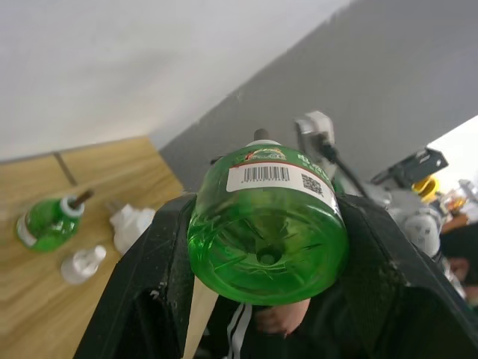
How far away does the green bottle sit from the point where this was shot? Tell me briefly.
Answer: About 7 cm from the camera.
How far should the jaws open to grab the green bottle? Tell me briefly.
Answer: My estimate is 4 cm.
